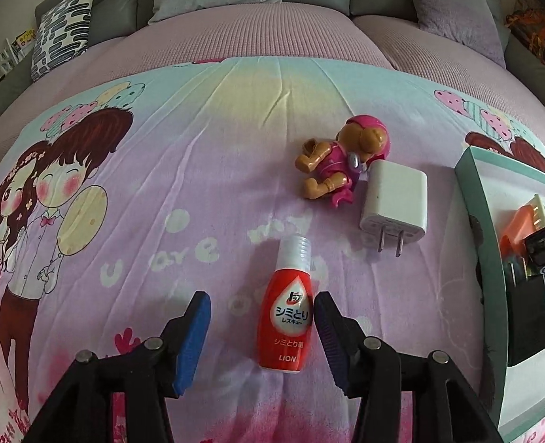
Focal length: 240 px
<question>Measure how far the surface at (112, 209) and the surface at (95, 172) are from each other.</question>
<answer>approx 5.8 centimeters</answer>
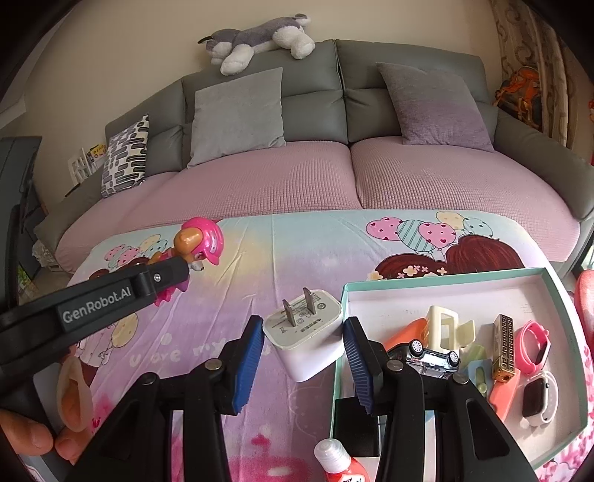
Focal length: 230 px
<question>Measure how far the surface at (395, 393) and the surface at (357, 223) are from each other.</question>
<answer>approx 31.4 centimeters</answer>
